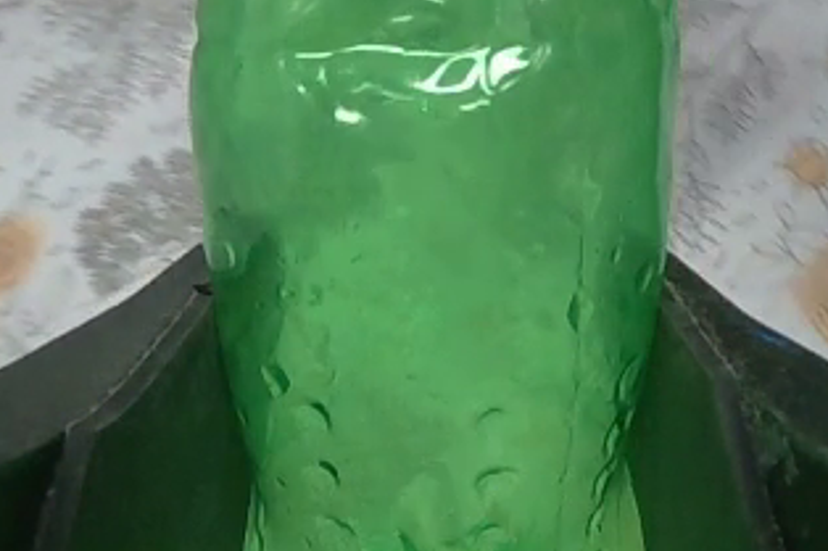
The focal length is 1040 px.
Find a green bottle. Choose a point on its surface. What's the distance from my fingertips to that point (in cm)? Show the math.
Where the fingertips would meet: at (447, 251), depth ~ 14.9 cm
Green bottle: at (433, 88), depth ~ 9.6 cm
Ahead = object depth - fingertip depth = 9.6 - 14.9 = -5.3 cm
Right of the fingertips ~ -0.1 cm
Down from the fingertips ~ -2.1 cm
Distance = sqrt(ahead**2 + right**2 + down**2) = sqrt((-5.3)**2 + (-0.1)**2 + (-2.1)**2) = 5.7 cm
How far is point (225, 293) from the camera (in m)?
0.111
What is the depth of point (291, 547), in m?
0.110
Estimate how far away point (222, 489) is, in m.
0.114
